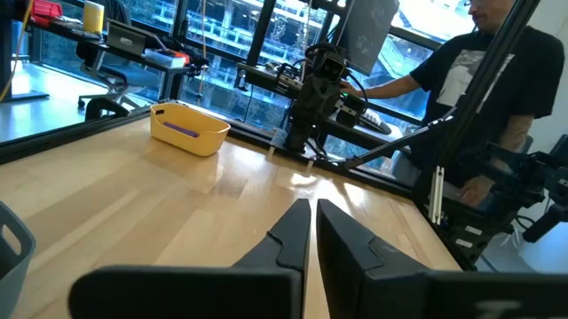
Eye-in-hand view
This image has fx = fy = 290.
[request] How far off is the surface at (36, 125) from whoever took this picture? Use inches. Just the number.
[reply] 92.4
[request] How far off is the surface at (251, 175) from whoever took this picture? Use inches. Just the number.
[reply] 23.5
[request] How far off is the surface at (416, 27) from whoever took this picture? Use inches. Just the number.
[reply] 129.2
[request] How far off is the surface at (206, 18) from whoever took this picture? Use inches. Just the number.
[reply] 132.3
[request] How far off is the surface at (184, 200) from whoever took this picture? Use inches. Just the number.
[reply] 17.2
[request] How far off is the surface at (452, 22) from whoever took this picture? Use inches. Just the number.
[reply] 127.1
